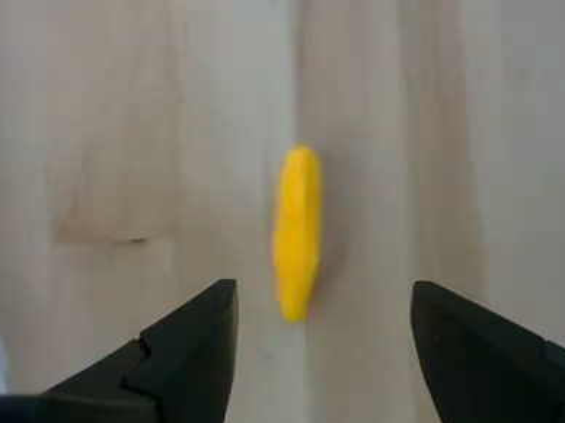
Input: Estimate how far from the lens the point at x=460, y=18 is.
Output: 197 mm.
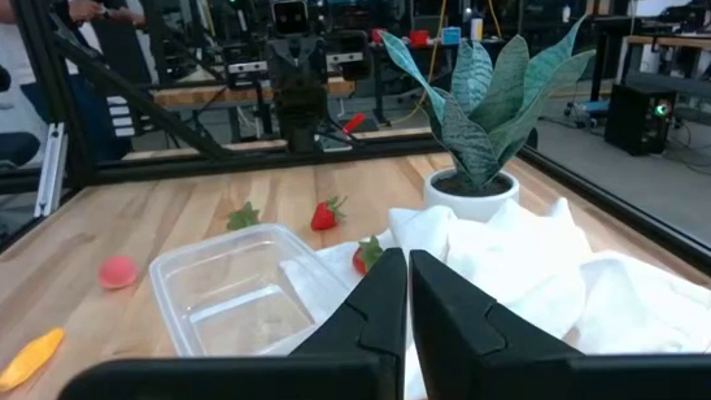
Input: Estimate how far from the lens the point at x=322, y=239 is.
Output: 493 mm.
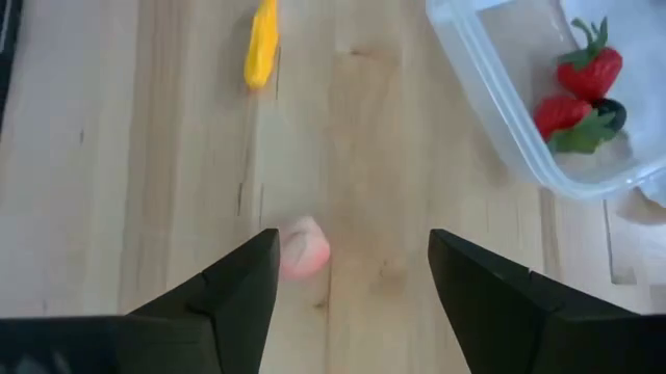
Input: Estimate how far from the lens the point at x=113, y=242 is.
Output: 182 mm.
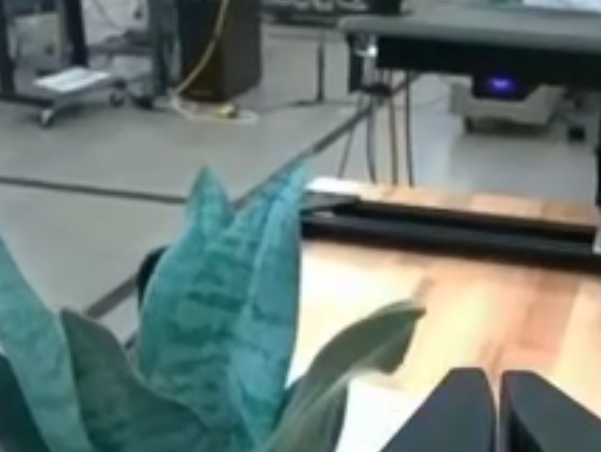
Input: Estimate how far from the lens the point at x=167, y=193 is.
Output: 3365 mm.
